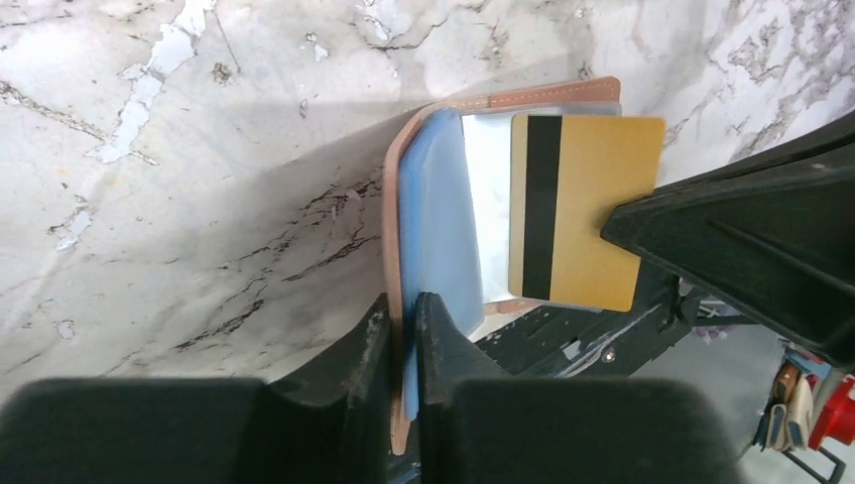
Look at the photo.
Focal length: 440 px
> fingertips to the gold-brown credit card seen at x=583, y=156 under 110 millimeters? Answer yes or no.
Yes.
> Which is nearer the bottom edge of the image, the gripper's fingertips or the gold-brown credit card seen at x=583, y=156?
The gripper's fingertips.
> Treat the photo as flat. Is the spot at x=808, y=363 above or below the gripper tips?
Below.
